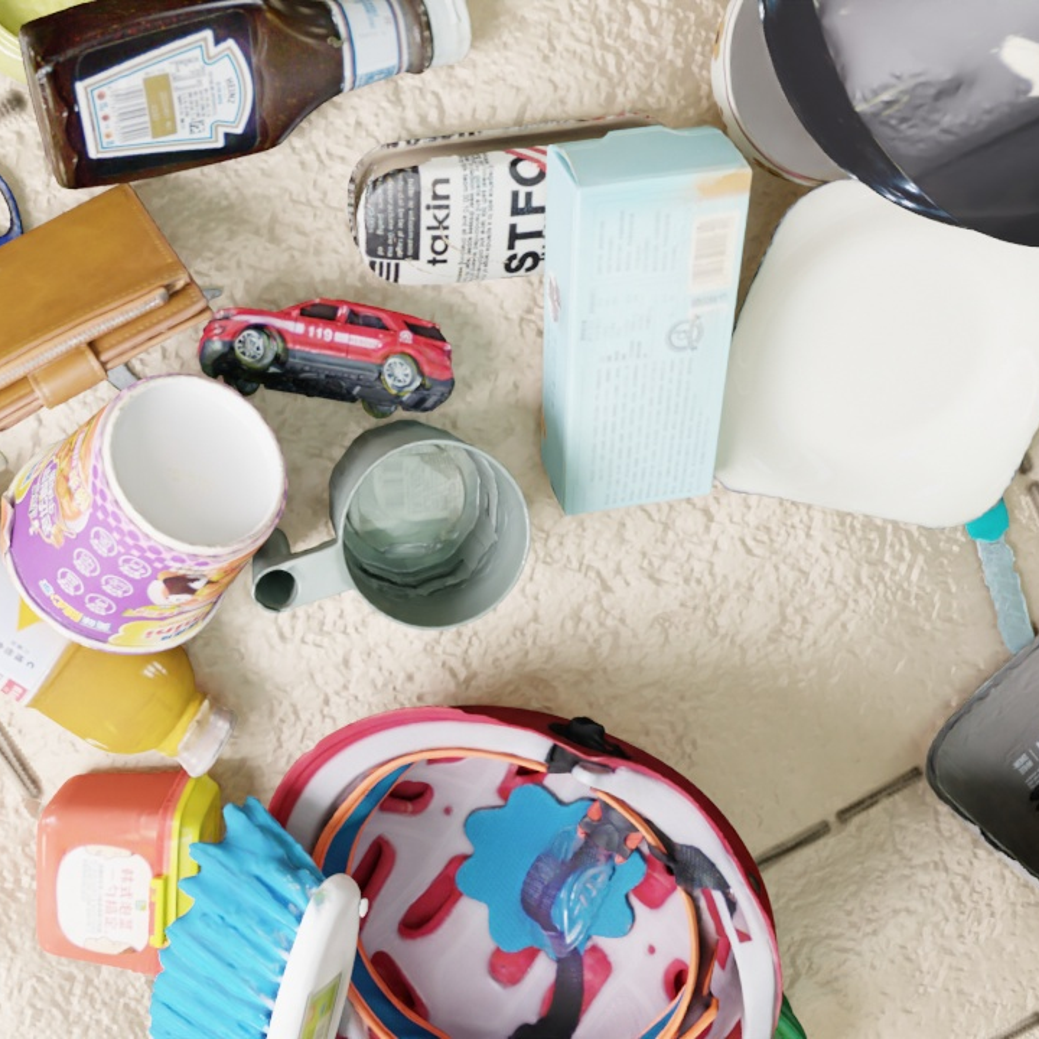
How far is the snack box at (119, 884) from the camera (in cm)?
64.2
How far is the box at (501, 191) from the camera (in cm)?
62.5
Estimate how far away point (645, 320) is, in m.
0.58
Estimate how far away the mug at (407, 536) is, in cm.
61.2
